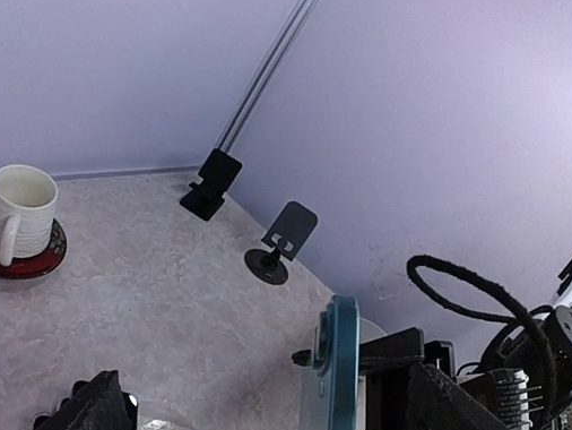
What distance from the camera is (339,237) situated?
903 millimetres

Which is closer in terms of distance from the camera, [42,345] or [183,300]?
[42,345]

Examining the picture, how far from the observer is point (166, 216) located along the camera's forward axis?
2.382 ft

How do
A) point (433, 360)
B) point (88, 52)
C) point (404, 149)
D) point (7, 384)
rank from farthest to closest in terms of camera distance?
point (404, 149)
point (88, 52)
point (7, 384)
point (433, 360)

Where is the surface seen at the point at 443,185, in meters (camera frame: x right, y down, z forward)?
(0.323, -0.058, 0.775)

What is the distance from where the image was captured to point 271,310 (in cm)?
67.5

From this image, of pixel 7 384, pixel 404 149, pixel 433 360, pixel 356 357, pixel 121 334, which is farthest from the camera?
pixel 404 149

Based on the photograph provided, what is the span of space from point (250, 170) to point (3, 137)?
60.4 centimetres

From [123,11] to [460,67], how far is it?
638 mm

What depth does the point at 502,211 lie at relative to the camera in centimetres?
72.2

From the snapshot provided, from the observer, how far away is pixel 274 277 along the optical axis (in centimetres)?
75.3

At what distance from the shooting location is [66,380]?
1.192 ft

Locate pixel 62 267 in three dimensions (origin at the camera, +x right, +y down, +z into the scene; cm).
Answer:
(-30.4, 7.5, 48.5)

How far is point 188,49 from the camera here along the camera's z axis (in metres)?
0.70

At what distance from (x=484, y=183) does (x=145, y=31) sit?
0.69 m

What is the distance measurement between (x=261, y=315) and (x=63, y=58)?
0.52 metres

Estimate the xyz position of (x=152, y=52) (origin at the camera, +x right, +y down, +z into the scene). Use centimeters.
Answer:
(-23.4, -28.5, 63.6)

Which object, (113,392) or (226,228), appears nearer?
(113,392)

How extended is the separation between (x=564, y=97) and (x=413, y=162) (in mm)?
350

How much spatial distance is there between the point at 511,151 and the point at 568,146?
0.398 ft

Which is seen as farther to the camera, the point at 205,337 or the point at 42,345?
the point at 205,337

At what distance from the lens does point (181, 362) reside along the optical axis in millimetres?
482

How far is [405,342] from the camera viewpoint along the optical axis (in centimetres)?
22.8
